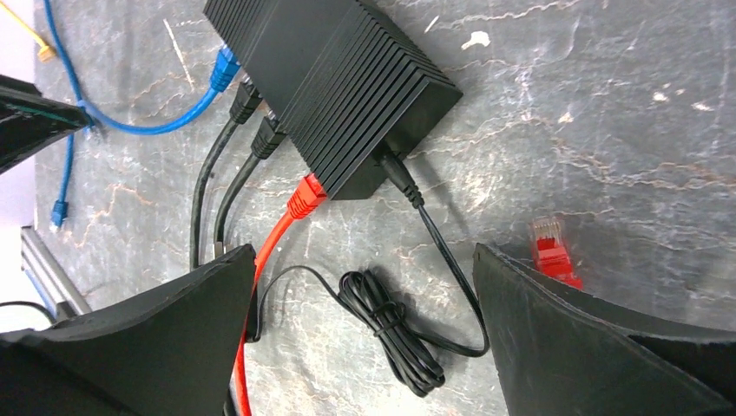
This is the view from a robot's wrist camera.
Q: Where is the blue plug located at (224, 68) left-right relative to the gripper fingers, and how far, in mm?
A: From here, 83mm to the left.
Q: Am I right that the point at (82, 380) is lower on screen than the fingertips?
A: Yes.
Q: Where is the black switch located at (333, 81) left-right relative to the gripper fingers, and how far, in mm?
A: From here, 12mm to the left.
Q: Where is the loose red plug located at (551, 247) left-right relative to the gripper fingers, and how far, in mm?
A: From here, 68mm to the right.
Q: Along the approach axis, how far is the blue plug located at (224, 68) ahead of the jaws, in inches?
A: About 4.9in.
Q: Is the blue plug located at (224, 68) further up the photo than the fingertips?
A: Yes.
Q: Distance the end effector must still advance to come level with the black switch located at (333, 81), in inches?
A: Still 2.3in.
